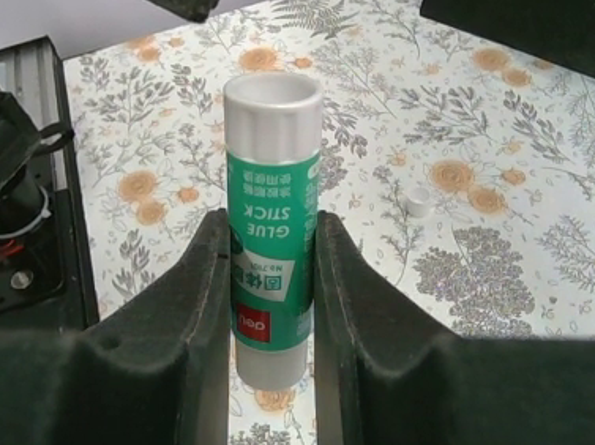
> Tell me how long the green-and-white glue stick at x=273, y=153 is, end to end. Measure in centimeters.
6.9 centimeters.
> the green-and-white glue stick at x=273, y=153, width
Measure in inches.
0.7 inches.
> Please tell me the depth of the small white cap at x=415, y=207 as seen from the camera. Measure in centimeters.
54.6 centimeters.
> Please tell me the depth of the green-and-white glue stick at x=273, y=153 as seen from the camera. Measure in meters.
0.118 meters.
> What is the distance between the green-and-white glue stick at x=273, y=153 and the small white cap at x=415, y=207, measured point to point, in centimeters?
44.7 centimeters.
